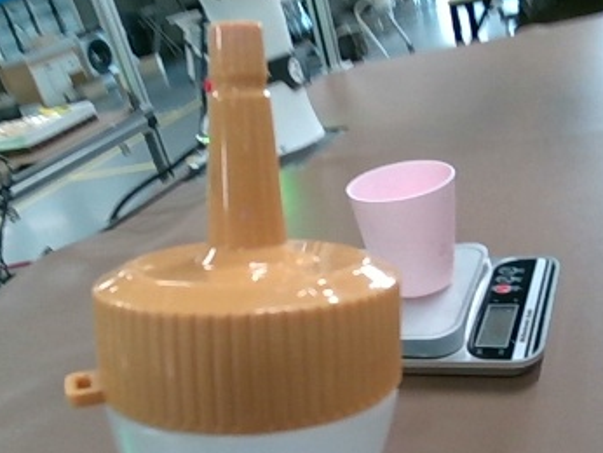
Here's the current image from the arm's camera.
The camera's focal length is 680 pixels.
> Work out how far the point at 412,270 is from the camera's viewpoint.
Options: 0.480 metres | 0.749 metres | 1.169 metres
0.480 metres
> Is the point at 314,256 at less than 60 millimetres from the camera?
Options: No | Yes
No
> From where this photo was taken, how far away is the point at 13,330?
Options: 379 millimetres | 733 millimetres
733 millimetres
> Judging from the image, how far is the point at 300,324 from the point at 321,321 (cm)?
0.3 centimetres.
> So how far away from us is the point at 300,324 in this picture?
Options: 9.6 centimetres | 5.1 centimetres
9.6 centimetres
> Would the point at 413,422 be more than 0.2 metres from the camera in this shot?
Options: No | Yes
Yes
